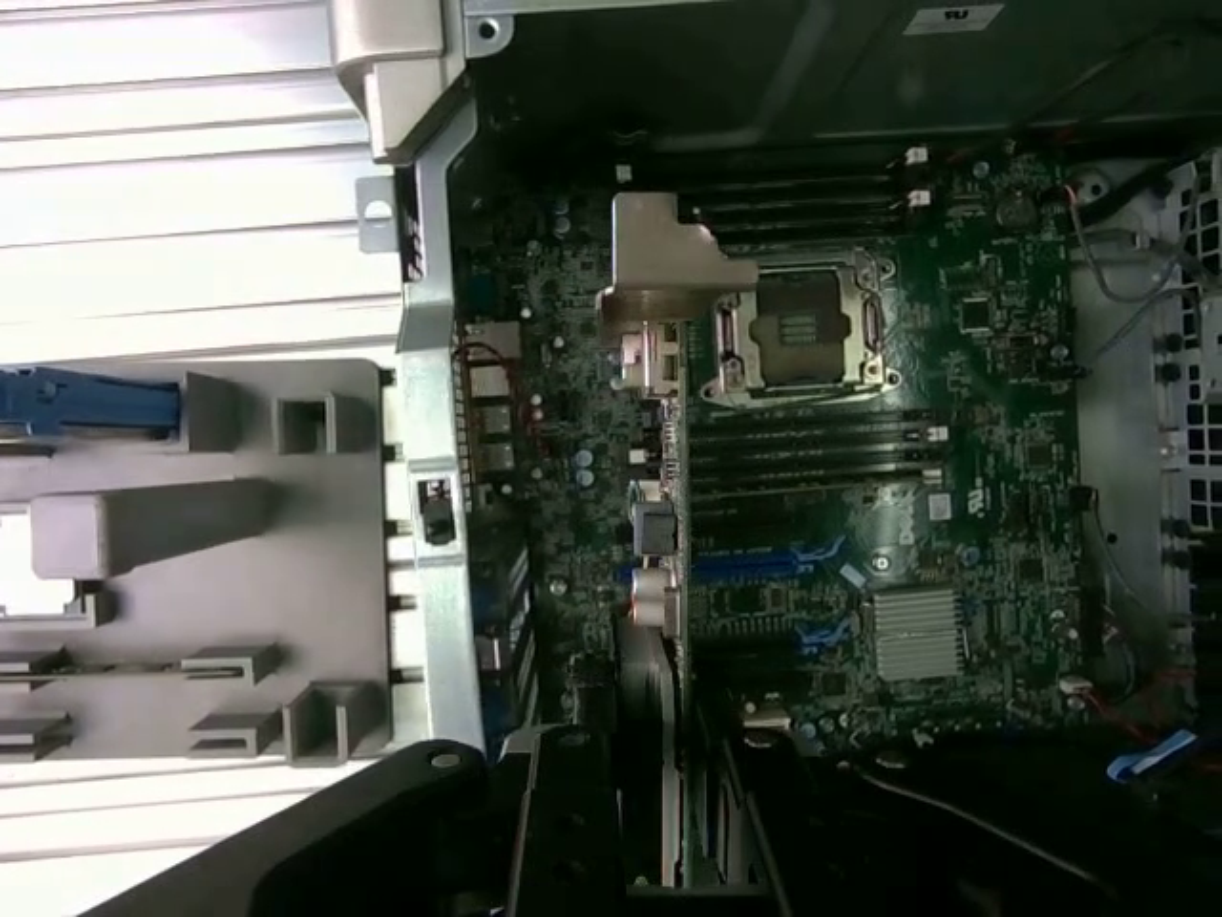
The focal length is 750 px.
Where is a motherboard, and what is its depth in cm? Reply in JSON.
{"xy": [875, 476], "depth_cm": 37.7}
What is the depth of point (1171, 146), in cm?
38.9
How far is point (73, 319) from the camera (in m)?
0.392
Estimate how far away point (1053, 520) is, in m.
0.382
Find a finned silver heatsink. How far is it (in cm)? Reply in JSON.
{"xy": [919, 644], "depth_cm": 37.8}
